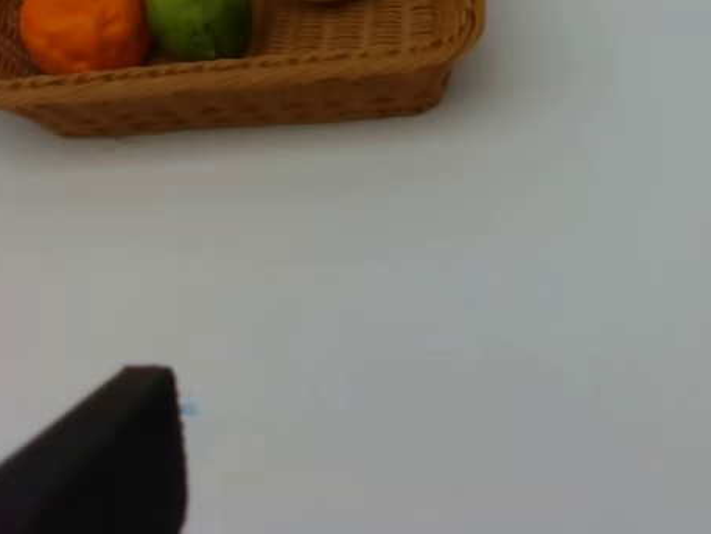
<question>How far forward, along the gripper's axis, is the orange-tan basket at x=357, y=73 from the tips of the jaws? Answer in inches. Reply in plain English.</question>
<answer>Approximately 14.4 inches.</answer>
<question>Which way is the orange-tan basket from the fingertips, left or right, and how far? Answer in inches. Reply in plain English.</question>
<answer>I'd say 2.3 inches left.</answer>
